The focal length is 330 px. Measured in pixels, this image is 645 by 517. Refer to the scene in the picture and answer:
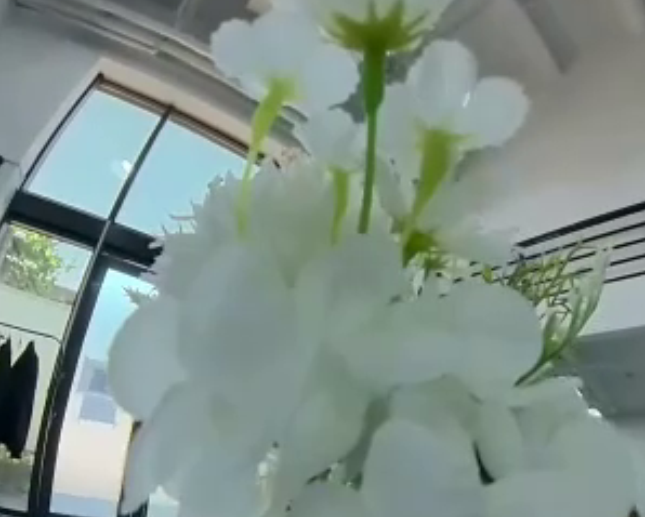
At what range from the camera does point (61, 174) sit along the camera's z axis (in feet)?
9.441

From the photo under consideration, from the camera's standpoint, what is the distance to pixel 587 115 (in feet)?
12.475

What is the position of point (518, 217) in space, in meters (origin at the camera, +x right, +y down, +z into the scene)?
(2.567, -0.665, 4.117)

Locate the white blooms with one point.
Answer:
(362,425)

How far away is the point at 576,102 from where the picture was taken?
13.108 feet

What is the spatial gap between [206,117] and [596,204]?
15.281 ft

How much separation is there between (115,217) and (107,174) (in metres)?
0.530

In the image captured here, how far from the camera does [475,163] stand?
5166 mm

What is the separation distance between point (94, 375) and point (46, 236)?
135.9 cm

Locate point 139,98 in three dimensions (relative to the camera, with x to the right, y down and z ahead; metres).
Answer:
(-2.125, -2.030, 3.713)

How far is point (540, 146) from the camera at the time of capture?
4.291 m

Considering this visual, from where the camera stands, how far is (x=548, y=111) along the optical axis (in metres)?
4.349

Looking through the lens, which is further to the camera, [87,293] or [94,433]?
[87,293]

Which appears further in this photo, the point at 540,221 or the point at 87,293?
the point at 540,221

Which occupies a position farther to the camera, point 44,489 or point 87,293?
point 87,293

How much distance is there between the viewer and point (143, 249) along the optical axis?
10.010 feet

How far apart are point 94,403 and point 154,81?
3495mm

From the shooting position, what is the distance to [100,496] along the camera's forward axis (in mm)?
1928
